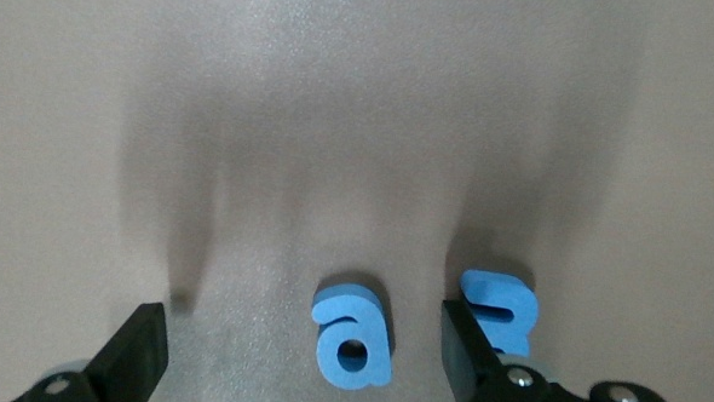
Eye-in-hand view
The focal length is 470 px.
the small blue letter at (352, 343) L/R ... Right
